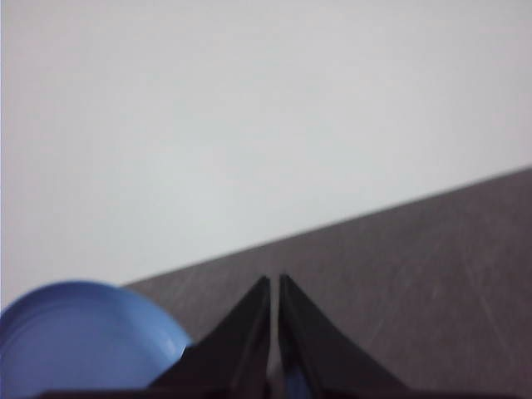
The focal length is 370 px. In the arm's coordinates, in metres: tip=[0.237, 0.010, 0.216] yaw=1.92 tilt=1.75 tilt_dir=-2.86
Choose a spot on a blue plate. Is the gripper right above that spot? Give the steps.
Blue plate: pixel (76, 334)
Where the gripper would land: below the image
Gap right in the image: about -0.196 m
Gap up in the image: about 0.177 m
Image right, in the arm's axes = (cos(yaw), sin(yaw)) = (cos(1.92), sin(1.92)) = (-0.342, 0.940)
Image up, in the arm's axes = (-sin(yaw), cos(yaw)) = (-0.940, -0.342)
Move = gap right * image right + gap up * image up = -0.196 * (-0.342, 0.940) + 0.177 * (-0.940, -0.342) = (-0.099, -0.245) m
Goal = tip + move = (0.237, 0.010) + (-0.099, -0.245) = (0.138, -0.235) m
Length of the move = sqrt((-0.099)^2 + (-0.245)^2) = 0.264 m
Lined up (within 0.02 m)? 0.264 >= 0.02, so no
